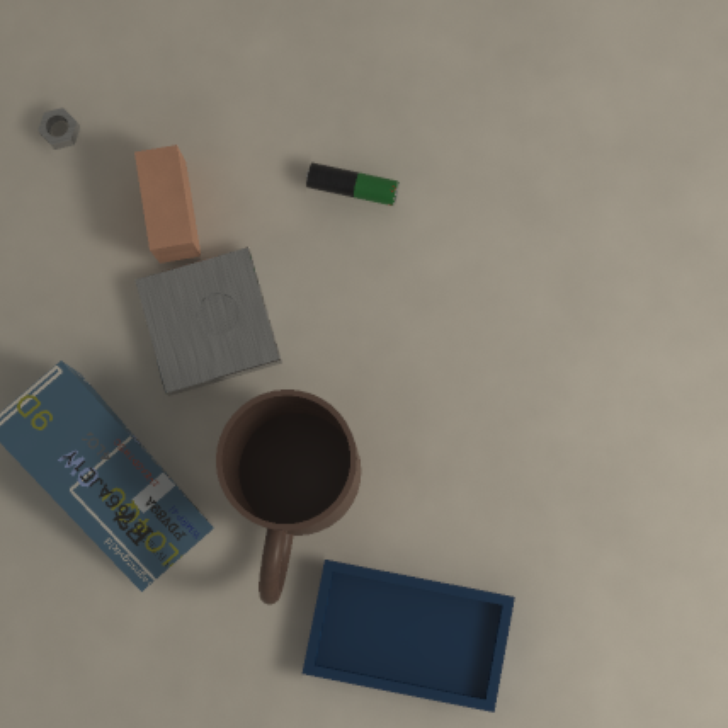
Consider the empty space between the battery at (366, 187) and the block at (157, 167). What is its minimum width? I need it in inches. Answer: about 2.5 inches
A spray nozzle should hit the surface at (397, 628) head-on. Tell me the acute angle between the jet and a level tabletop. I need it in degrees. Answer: about 90°
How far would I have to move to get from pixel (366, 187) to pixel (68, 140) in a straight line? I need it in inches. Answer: about 6.6 inches
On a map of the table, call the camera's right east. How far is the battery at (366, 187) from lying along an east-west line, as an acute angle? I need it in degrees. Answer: about 13°
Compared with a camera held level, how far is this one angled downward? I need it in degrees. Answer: about 82°
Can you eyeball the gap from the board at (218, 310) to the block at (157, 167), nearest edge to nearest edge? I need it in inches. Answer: about 0.2 inches
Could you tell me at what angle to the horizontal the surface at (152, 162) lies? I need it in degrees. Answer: about 0°
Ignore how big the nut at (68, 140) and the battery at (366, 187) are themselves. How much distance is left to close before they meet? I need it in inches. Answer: about 5.2 inches
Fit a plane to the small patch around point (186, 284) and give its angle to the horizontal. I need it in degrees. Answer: about 0°
